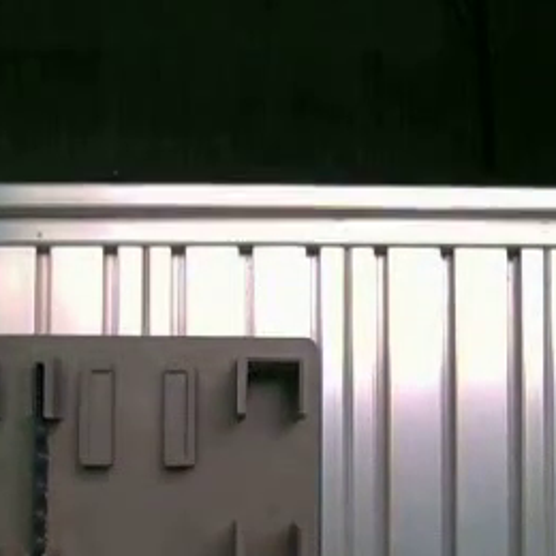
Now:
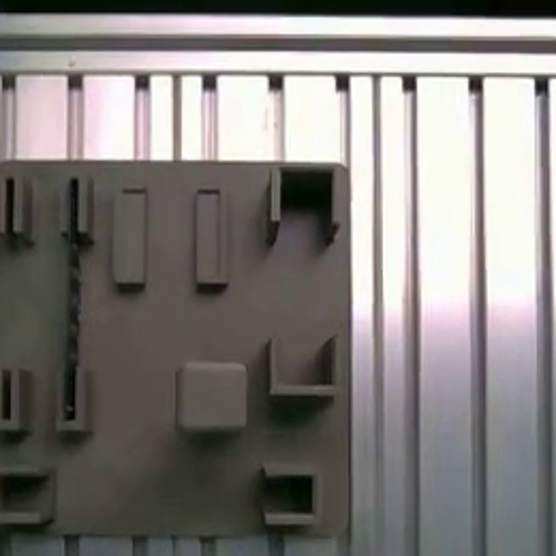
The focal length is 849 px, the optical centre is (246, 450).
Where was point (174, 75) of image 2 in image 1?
[142, 246]
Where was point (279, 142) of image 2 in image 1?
[248, 312]
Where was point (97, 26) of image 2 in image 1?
[65, 196]
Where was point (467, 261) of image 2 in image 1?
[437, 434]
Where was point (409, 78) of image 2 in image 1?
[380, 247]
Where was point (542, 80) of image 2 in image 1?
[514, 249]
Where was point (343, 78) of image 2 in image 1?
[313, 248]
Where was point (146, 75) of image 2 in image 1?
[114, 246]
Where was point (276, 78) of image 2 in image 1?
[246, 247]
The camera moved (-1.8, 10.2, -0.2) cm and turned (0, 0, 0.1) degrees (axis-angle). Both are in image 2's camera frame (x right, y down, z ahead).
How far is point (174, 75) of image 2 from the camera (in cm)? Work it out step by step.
Same point in image 1: (142, 246)
Lens distortion: small
Corrected for the turn = (142, 246) rotated by (0, 0, -0.1) degrees = (142, 246)
Disparity in y = 246 - 75 = 171 px
Pixels from centre = 246 - 450 = -204 px
Depth = (focal length · move down - pixels from centre · move ahead) / disparity = (849 · 10.2 - (-204) · (-0.2)) / 171 = (8659.8 - 40.8) / 171 = 8619 / 171 = 50.4 cm
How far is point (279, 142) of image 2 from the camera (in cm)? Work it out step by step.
Same point in image 1: (248, 312)
Lens distortion: small
Corrected for the turn = (248, 312) rotated by (0, 0, -0.1) degrees = (248, 312)
Disparity in y = 312 - 142 = 170 px
Pixels from centre = 312 - 450 = -138 px
Depth = (focal length · move down - pixels from centre · move ahead) / disparity = (849 · 10.2 - (-138) · (-0.2)) / 170 = (8659.8 - 27.6) / 170 = 8632.2 / 170 = 50.8 cm
